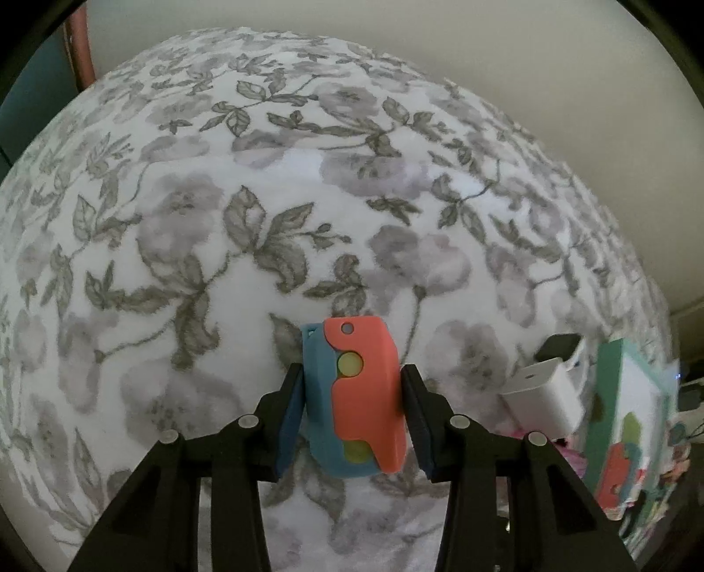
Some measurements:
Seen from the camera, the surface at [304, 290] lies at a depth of 141 millimeters.
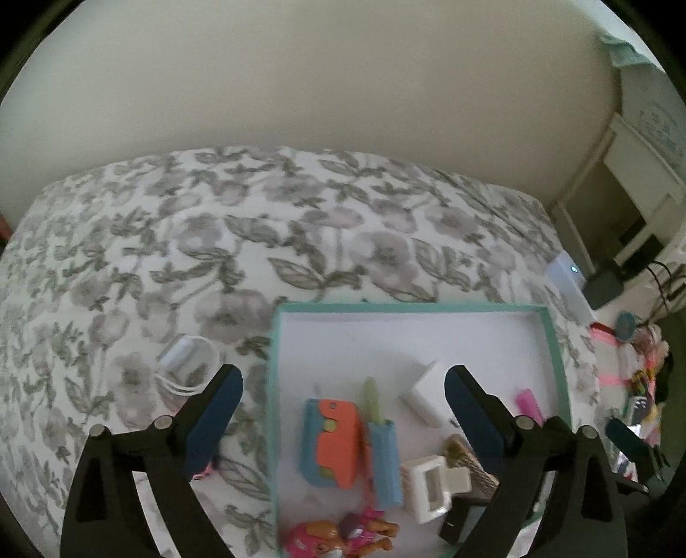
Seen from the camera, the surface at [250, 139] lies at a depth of 371 millimeters.
